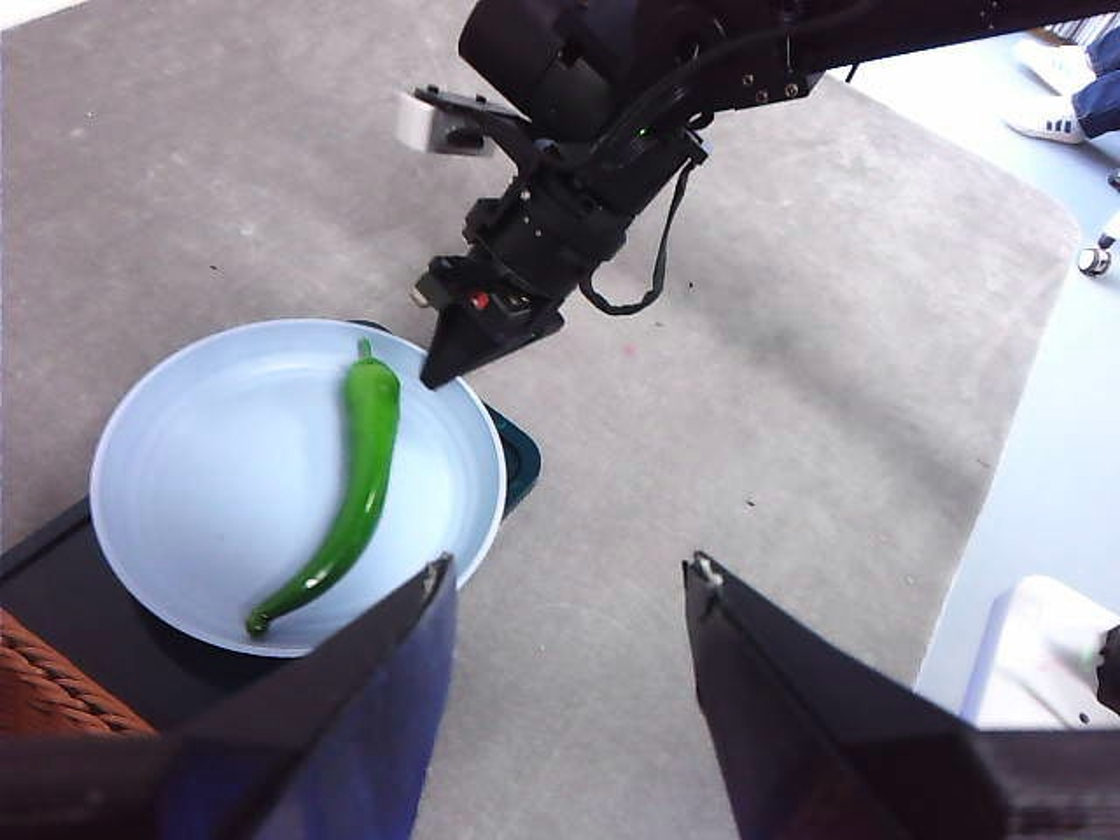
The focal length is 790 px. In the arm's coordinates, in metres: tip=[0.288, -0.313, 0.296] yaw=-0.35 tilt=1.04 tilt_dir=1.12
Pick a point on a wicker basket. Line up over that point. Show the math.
Wicker basket: pixel (46, 702)
Going straight down, the gripper lands: below the image
Gap right in the image ≈ -0.168 m
Gap up in the image ≈ 0.043 m
Image right, in the arm's axes = (cos(yaw), sin(yaw)) = (cos(-0.35), sin(-0.35)) = (0.939, -0.343)
Image up, in the arm's axes = (-sin(yaw), cos(yaw)) = (0.343, 0.939)
Move = gap right × image right + gap up × image up = -0.168 × (0.939, -0.343) + 0.043 × (0.343, 0.939) = (-0.143, 0.098) m
New position = tip + move = (0.288, -0.313) + (-0.143, 0.098) = (0.145, -0.215) m
Distance to move = √((-0.143)² + 0.098²) = 0.173 m
Lined up to begin with (within 0.02 m)? 0.173 ≥ 0.02, so no
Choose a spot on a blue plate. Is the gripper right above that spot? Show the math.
Blue plate: pixel (193, 471)
Going straight down, the gripper lands: below the image
Gap right in the image ≈ -0.160 m
Gap up in the image ≈ 0.179 m
Image right, in the arm's axes = (cos(yaw), sin(yaw)) = (cos(-0.35), sin(-0.35)) = (0.939, -0.343)
Image up, in the arm's axes = (-sin(yaw), cos(yaw)) = (0.343, 0.939)
Move = gap right × image right + gap up × image up = -0.160 × (0.939, -0.343) + 0.179 × (0.343, 0.939) = (-0.089, 0.223) m
New position = tip + move = (0.288, -0.313) + (-0.089, 0.223) = (0.199, -0.090) m
Distance to move = √((-0.089)² + 0.223²) = 0.240 m
Lined up (within 0.02 m)? 0.240 ≥ 0.02, so no
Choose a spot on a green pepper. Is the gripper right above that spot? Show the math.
Green pepper: pixel (350, 501)
Going straight down, the gripper lands: below the image
Gap right in the image ≈ -0.076 m
Gap up in the image ≈ 0.163 m
Image right, in the arm's axes = (cos(yaw), sin(yaw)) = (cos(-0.35), sin(-0.35)) = (0.939, -0.343)
Image up, in the arm's axes = (-sin(yaw), cos(yaw)) = (0.343, 0.939)
Move = gap right × image right + gap up × image up = -0.076 × (0.939, -0.343) + 0.163 × (0.343, 0.939) = (-0.015, 0.179) m
New position = tip + move = (0.288, -0.313) + (-0.015, 0.179) = (0.273, -0.134) m
Distance to move = √((-0.015)² + 0.179²) = 0.180 m
Lined up (within 0.02 m)? 0.180 ≥ 0.02, so no
